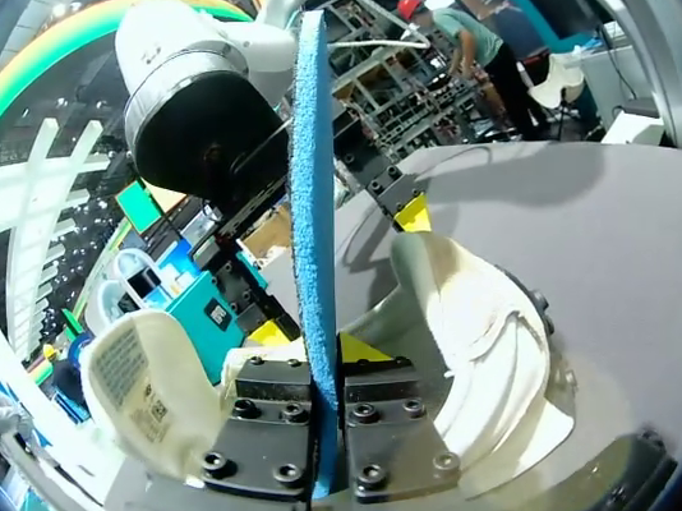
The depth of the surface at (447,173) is forty-eight centimetres.
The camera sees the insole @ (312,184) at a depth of seven centimetres.
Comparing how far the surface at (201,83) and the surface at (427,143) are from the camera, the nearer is the surface at (201,83).
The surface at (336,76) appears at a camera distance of one hundred ninety-four centimetres.
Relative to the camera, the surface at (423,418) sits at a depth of seven centimetres.
